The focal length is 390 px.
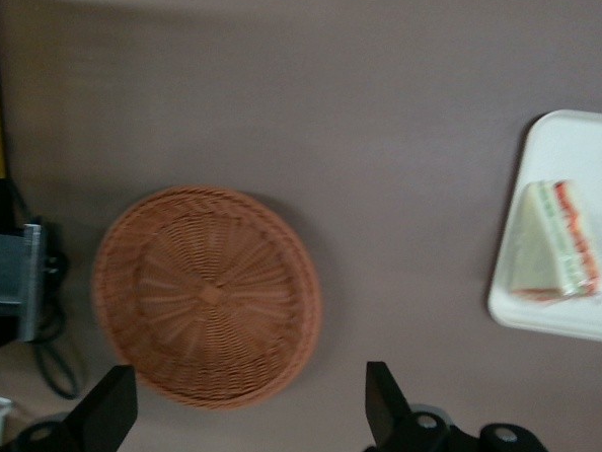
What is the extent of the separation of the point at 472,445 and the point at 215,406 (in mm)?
466

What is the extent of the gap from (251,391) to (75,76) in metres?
0.466

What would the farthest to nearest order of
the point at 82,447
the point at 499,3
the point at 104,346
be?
the point at 104,346 → the point at 499,3 → the point at 82,447

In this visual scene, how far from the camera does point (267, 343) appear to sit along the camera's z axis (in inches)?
20.74

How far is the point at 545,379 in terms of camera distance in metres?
0.507

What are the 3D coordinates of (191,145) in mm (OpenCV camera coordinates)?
(-141, -103, 508)

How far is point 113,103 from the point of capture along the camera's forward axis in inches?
20.13

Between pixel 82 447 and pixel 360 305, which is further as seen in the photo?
pixel 360 305

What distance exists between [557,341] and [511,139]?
10.50 inches

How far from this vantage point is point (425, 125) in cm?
47.3

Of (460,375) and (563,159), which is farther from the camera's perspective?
(460,375)

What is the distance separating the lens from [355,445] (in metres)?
0.553

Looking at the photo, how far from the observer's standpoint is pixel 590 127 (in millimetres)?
452

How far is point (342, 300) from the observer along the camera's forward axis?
0.520 metres

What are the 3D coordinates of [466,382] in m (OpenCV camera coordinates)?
(0.224, 0.211, 0.520)

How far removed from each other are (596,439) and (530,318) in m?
0.195

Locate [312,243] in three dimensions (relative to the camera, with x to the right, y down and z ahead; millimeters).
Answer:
(15, 23, 511)

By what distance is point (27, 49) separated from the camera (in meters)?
0.511

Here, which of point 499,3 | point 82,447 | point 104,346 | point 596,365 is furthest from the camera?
point 104,346

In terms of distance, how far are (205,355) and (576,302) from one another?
0.489 metres

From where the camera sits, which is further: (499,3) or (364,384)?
(364,384)

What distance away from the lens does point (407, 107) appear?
0.472 metres

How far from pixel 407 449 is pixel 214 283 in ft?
1.485
